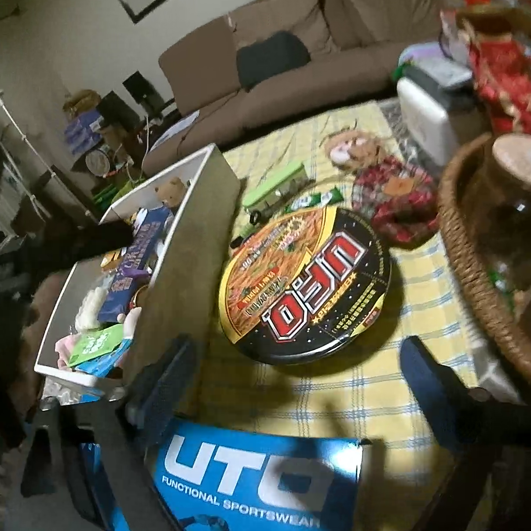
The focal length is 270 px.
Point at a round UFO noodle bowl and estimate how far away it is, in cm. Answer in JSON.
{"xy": [305, 282], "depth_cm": 23.6}
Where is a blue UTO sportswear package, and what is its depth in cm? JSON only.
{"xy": [254, 485], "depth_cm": 13.5}
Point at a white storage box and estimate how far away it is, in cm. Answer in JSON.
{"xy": [186, 261], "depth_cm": 29.9}
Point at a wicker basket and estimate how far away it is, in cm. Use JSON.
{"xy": [488, 296], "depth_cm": 13.9}
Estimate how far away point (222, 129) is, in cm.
102.4
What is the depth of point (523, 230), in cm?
16.7
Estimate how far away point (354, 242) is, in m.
0.24
